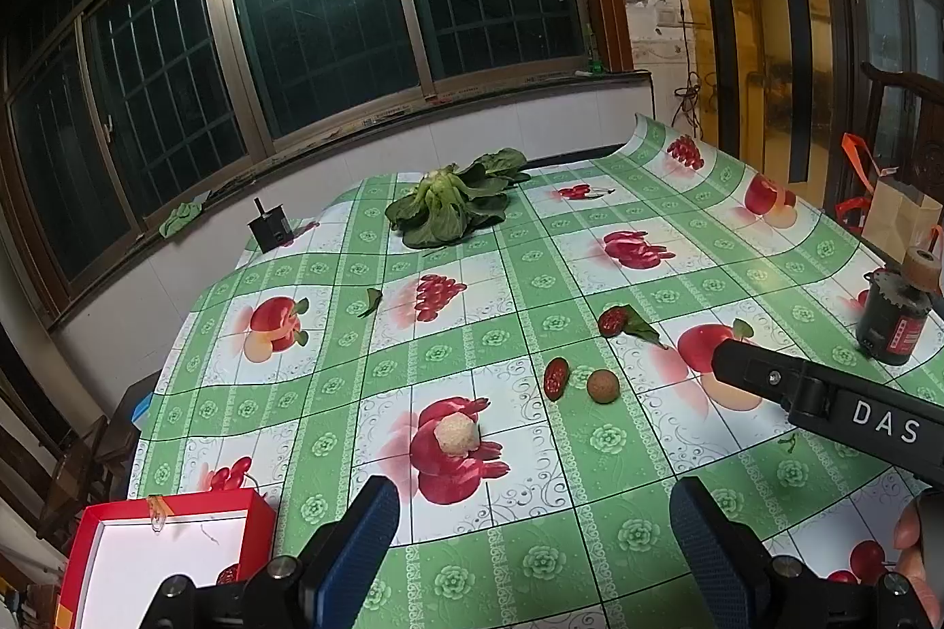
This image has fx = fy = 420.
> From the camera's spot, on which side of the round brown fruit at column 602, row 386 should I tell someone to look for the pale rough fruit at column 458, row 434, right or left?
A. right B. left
B. left
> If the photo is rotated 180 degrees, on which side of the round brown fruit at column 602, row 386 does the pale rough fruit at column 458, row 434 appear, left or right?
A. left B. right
B. right
